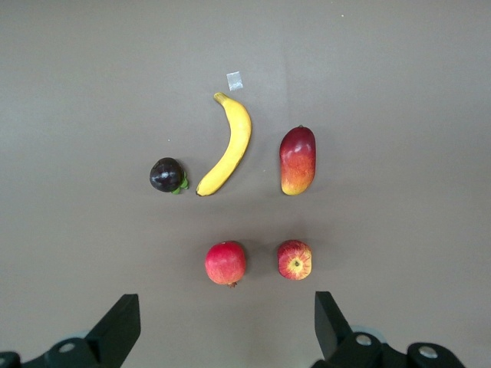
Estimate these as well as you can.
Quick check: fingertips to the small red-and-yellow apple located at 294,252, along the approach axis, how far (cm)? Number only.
36
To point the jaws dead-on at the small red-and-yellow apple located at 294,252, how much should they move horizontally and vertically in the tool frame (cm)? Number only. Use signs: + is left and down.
[-9, 9]
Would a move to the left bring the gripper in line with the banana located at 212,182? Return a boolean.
True
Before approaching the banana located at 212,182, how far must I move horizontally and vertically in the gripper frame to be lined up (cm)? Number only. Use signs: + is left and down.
[5, -4]
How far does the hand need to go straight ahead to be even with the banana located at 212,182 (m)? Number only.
0.38
